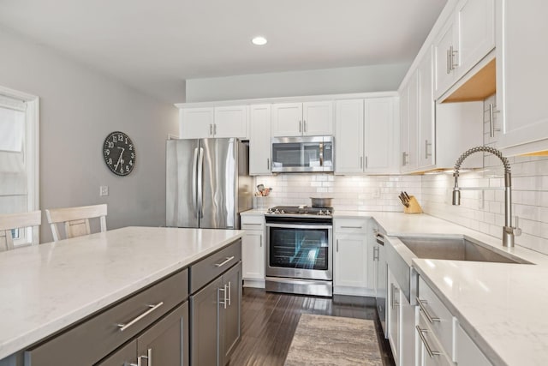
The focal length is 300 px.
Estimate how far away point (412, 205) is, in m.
3.494
